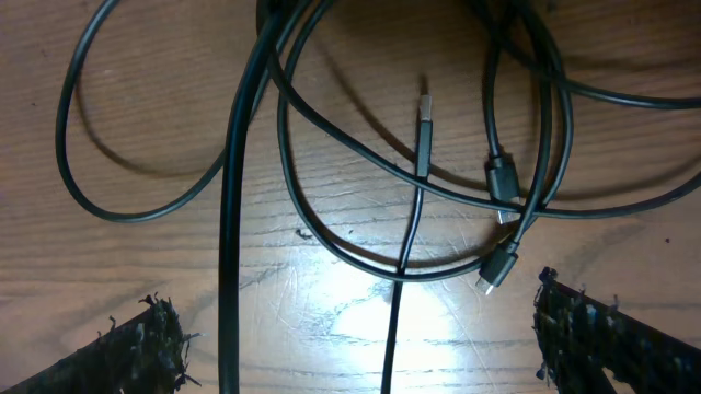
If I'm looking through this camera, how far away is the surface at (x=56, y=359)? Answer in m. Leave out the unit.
0.248
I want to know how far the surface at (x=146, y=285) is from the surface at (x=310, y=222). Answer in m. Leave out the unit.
0.118
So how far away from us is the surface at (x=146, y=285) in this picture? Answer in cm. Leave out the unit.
22.6
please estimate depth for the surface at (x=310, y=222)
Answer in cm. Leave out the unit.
20.1
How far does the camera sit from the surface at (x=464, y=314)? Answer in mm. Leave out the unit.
207
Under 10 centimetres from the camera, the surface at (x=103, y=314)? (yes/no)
No.
